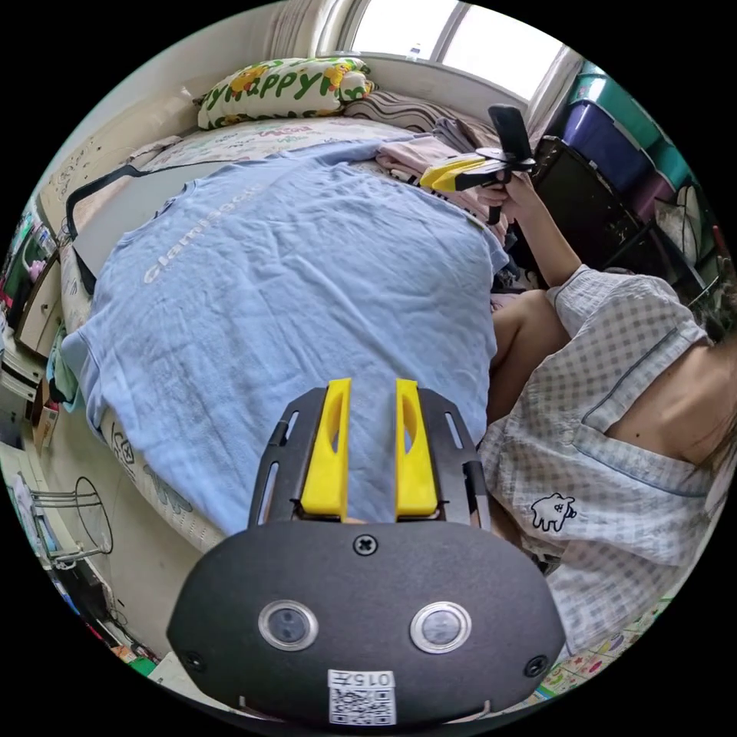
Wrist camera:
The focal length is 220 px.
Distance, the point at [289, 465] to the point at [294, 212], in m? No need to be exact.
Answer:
About 0.33 metres.
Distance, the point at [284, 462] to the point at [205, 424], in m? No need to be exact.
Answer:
About 0.14 metres.
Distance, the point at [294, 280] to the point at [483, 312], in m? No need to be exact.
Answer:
About 0.23 metres.
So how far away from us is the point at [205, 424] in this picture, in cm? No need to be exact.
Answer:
Depth: 16 centimetres.
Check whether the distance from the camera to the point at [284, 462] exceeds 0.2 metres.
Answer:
no
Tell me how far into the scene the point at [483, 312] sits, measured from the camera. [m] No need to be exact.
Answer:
It's 0.25 metres away.
